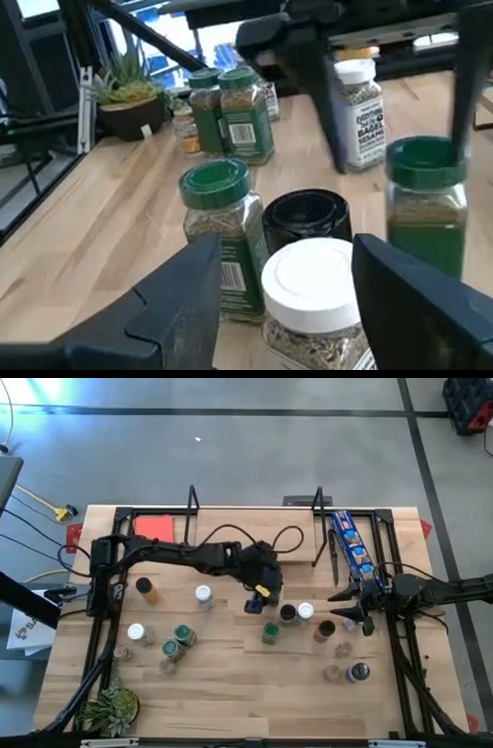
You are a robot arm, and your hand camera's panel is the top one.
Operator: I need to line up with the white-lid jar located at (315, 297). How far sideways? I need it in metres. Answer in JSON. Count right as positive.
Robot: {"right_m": 0.015}
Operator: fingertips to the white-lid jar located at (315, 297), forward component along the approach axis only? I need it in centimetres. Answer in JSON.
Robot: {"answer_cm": 4.4}
